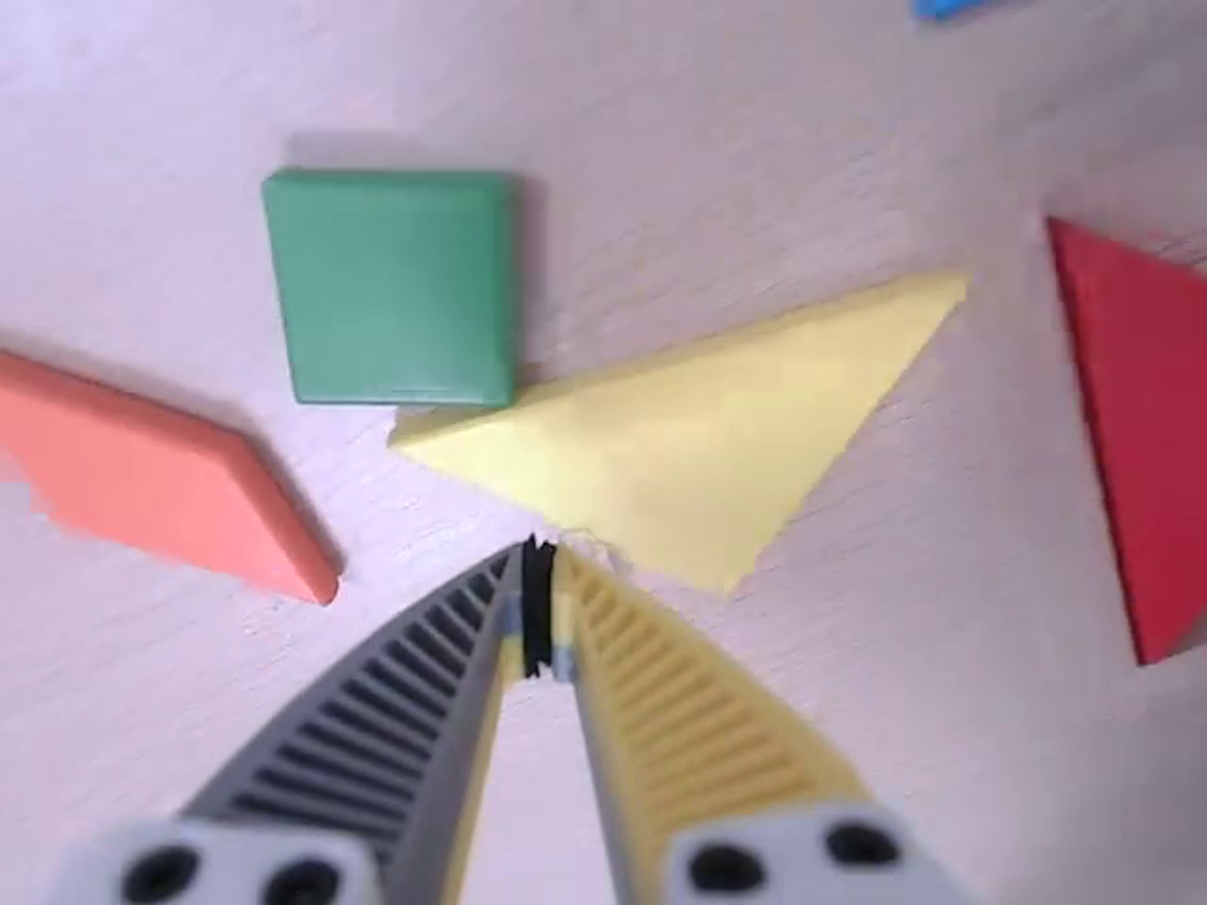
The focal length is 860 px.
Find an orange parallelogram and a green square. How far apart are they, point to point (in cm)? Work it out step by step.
Orange parallelogram: pixel (161, 481), depth ≈ 13.9 cm
Green square: pixel (393, 283), depth ≈ 12.5 cm
Gap across the image ≈ 5.0 cm
Depth gap = 13.9 - 12.5 = 1.4 cm
Straight-line distance = sqrt(gap across the image^2 + depth gap^2) = sqrt(5.0^2 + 1.4^2) = 5.2 cm
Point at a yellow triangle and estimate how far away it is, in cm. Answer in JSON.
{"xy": [698, 444], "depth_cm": 14.5}
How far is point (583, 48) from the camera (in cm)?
11.3
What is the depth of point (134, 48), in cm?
11.6
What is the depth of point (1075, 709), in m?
0.181
